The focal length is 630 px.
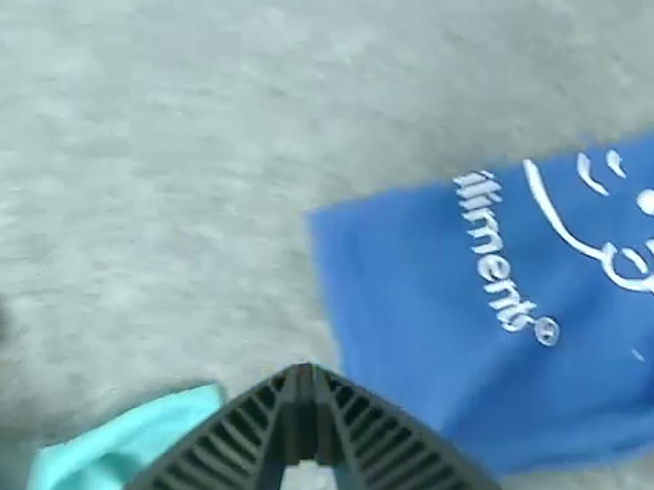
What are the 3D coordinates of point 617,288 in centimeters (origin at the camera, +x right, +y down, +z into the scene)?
(14.2, 2.1, 30.1)

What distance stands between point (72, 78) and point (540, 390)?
11.98 inches

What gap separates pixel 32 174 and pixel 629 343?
325mm

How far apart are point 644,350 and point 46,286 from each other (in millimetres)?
305

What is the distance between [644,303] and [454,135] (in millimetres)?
127

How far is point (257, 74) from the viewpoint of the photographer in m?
0.36

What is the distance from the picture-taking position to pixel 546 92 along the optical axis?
33.4 cm

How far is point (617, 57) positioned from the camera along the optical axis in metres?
0.34

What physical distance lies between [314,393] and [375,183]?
22.2 centimetres

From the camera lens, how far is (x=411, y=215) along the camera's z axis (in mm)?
318

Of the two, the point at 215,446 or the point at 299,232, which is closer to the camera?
the point at 215,446

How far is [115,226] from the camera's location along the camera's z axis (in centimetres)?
34.4

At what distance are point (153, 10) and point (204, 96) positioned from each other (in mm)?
64

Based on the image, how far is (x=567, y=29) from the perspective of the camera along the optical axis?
342mm

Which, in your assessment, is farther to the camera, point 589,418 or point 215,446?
point 589,418

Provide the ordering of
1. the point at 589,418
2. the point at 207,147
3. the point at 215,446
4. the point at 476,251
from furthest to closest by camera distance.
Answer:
the point at 207,147, the point at 476,251, the point at 589,418, the point at 215,446

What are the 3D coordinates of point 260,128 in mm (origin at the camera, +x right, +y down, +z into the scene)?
(-36, -64, 348)

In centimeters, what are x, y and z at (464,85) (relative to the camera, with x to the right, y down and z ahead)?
(7.4, -8.6, 34.1)

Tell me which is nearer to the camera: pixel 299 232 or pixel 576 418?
pixel 576 418

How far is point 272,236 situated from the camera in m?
0.33

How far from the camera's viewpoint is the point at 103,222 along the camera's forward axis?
345mm

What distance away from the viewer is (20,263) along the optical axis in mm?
344

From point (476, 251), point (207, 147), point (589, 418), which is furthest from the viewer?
point (207, 147)
